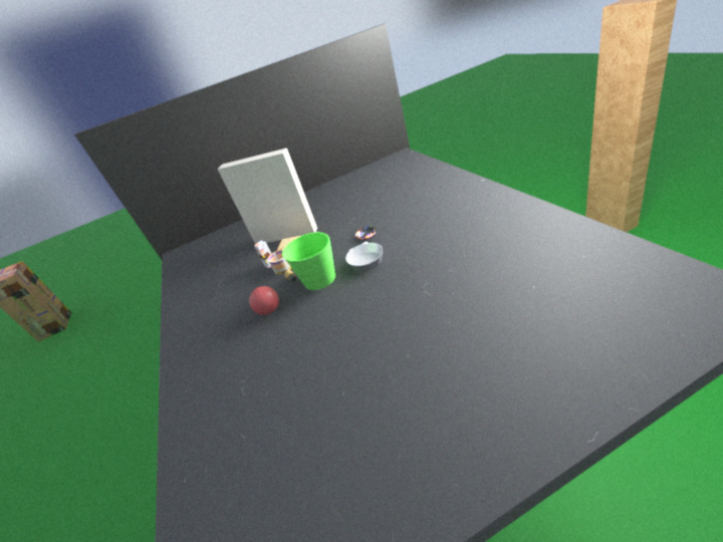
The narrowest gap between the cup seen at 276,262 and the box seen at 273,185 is 113 mm.
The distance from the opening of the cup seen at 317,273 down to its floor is 86 mm.
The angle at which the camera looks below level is 35°.
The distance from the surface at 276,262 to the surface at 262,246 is 61 mm.
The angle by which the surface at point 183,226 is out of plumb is 0°.
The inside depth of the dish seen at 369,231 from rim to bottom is 8 mm.
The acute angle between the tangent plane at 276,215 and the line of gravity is 0°.
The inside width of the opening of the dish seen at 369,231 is 46 mm.
